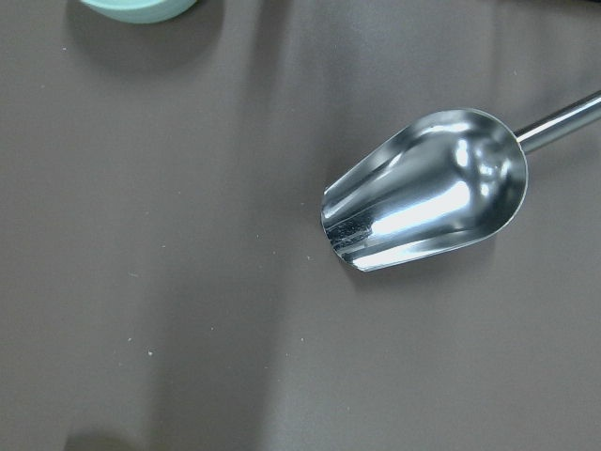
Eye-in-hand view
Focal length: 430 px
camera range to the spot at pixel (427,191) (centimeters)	32.6
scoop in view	yes
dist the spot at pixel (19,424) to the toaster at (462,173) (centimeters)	not in the image
